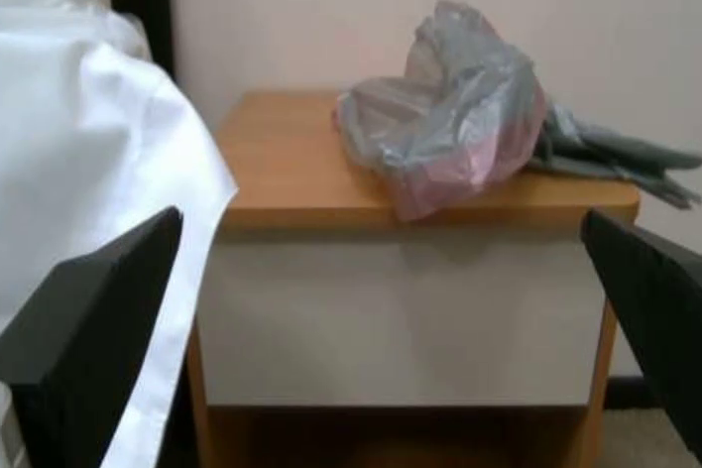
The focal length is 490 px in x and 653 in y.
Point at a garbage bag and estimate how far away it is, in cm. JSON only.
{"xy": [445, 130], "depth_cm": 31.9}
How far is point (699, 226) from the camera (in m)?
0.745
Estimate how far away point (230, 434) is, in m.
0.545
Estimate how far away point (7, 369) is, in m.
0.073
